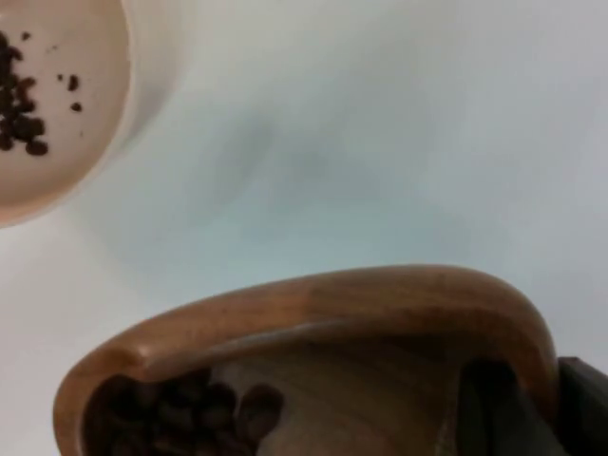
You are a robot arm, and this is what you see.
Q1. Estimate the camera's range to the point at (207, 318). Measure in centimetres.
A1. Around 10.8 cm

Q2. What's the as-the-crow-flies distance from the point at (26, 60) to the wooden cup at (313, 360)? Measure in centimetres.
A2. Around 27.1 cm

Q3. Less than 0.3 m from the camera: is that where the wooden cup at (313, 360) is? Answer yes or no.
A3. Yes

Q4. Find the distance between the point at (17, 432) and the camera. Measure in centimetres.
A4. Around 32.6 cm

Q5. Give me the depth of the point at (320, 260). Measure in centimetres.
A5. Around 33.1 cm

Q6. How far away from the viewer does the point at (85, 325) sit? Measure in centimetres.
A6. Around 32.7 cm

